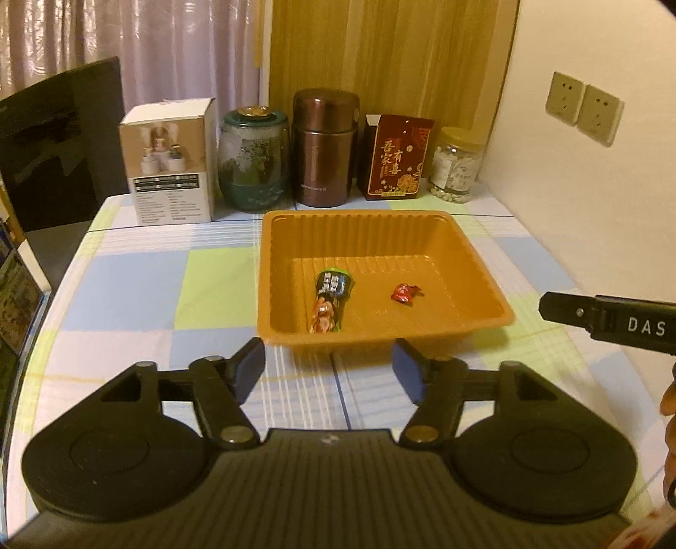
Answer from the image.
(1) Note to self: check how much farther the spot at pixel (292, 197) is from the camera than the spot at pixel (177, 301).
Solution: 20.2 centimetres
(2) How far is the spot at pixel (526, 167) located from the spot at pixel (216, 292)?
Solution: 62.6 centimetres
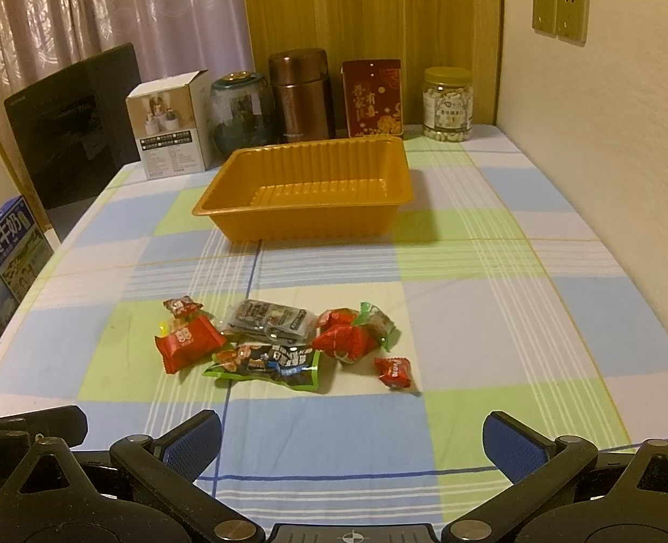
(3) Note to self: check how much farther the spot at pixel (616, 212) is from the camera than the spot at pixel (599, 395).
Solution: 13.7 centimetres
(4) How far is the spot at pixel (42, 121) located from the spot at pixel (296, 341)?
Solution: 97.1 centimetres
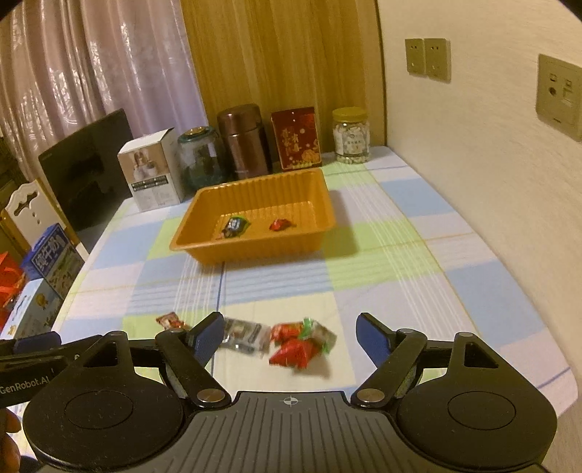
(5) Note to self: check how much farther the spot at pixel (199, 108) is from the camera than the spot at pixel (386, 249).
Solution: 88.4 centimetres
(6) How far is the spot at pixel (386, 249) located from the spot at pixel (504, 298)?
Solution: 21.2 centimetres
